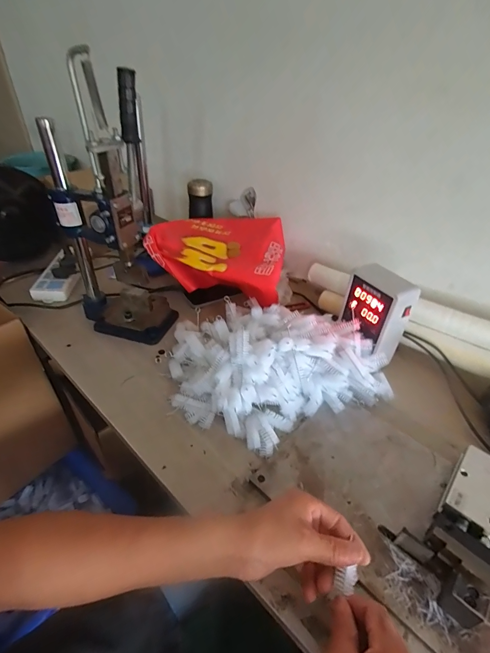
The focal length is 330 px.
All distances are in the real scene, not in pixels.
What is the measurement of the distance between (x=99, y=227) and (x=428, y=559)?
657 millimetres

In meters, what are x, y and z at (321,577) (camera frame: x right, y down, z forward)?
(0.077, 0.255, 0.332)

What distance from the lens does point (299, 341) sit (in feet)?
1.67

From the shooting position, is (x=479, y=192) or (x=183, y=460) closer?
(x=183, y=460)

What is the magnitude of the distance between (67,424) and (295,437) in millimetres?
711

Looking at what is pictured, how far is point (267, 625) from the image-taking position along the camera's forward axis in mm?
462

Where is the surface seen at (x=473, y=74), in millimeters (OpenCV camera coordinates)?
(367, -406, 526)

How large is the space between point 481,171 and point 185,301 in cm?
64.8

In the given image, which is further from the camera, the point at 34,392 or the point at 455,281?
the point at 34,392

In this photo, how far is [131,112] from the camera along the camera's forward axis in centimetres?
53.2

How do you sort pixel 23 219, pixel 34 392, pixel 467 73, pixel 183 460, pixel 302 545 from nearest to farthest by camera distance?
pixel 302 545, pixel 183 460, pixel 467 73, pixel 34 392, pixel 23 219

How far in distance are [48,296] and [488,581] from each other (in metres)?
0.89

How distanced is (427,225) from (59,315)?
0.81m

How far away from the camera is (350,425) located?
0.53 meters

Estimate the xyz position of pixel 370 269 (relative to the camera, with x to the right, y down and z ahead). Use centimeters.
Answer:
(22.2, -10.1, 58.1)

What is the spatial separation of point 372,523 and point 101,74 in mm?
732

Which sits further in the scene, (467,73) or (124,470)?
(124,470)

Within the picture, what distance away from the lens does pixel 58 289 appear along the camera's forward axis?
0.79m

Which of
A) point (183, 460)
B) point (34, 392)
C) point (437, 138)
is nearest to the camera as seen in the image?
point (183, 460)

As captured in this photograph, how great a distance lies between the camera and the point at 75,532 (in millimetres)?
326

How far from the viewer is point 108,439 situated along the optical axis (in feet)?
2.51

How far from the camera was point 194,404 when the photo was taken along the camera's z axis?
0.52m

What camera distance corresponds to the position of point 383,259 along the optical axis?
2.405 feet
